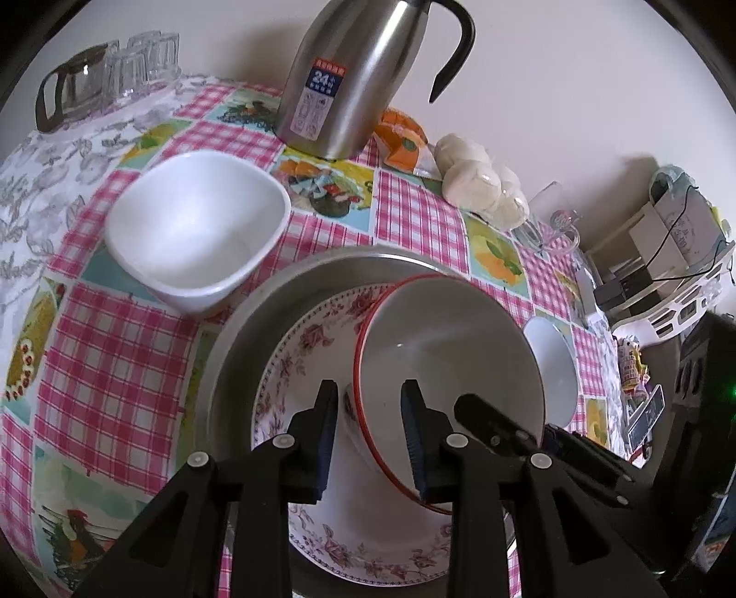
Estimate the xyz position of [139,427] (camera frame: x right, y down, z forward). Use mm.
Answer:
(-139, 68, 121)

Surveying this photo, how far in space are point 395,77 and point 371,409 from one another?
31.4 centimetres

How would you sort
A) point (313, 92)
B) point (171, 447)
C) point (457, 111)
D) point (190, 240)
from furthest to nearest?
1. point (457, 111)
2. point (313, 92)
3. point (190, 240)
4. point (171, 447)

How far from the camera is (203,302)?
131 millimetres

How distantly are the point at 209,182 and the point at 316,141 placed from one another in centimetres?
15.7

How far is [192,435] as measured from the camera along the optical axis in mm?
136

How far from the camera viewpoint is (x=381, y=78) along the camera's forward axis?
21.2 cm

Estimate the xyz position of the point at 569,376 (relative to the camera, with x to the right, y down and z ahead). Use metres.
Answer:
(0.220, 0.065, 0.245)

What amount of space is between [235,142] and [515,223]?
39.2cm

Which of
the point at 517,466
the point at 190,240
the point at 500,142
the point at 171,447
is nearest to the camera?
the point at 517,466

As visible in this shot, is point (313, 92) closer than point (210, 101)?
Yes

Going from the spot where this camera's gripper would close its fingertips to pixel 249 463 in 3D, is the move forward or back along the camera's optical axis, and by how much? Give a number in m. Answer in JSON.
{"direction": "back", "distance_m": 0.062}

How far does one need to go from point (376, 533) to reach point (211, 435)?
0.103 metres

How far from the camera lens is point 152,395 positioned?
0.133 metres

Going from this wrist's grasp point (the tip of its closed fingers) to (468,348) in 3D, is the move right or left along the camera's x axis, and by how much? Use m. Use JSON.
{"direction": "right", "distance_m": 0.061}

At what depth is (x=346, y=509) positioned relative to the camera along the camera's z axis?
0.413 feet

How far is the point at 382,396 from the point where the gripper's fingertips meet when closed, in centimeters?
2.2

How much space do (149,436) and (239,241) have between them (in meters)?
0.156

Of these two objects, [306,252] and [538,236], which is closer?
[306,252]

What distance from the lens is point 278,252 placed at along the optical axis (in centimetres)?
21.6

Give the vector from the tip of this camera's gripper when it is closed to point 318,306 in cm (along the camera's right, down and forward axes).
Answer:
(-2.5, -4.0, 1.3)

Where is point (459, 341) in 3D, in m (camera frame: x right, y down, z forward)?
(0.054, 0.015, 0.159)

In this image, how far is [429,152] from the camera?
32.9 cm

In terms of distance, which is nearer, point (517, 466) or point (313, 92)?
point (517, 466)

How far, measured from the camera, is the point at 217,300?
0.461 feet

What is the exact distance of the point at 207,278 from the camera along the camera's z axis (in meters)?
0.179

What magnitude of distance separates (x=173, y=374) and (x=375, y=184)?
0.282 m
